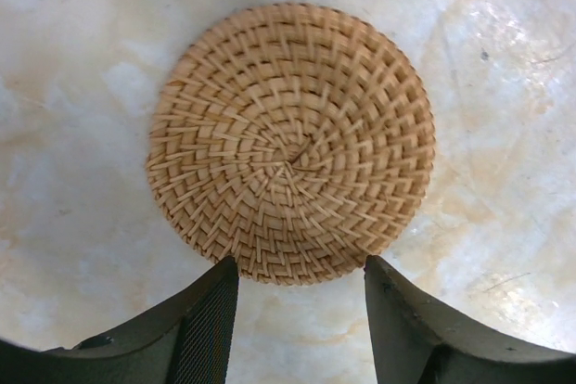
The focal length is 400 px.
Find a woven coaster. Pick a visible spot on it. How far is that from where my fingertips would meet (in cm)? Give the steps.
Where the fingertips would meet: at (301, 266), depth: about 14.9 cm
Woven coaster: at (291, 145), depth: about 13.7 cm
Forward = object depth - fingertip depth = 13.7 - 14.9 = -1.2 cm
Right of the fingertips: about -0.3 cm
Down from the fingertips: about -4.3 cm
Total distance = sqrt(forward^2 + right^2 + down^2) = sqrt((-1.2)^2 + (-0.3)^2 + (-4.3)^2) = 4.5 cm
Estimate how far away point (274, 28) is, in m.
0.125
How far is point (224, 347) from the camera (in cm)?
12.1
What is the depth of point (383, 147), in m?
0.137
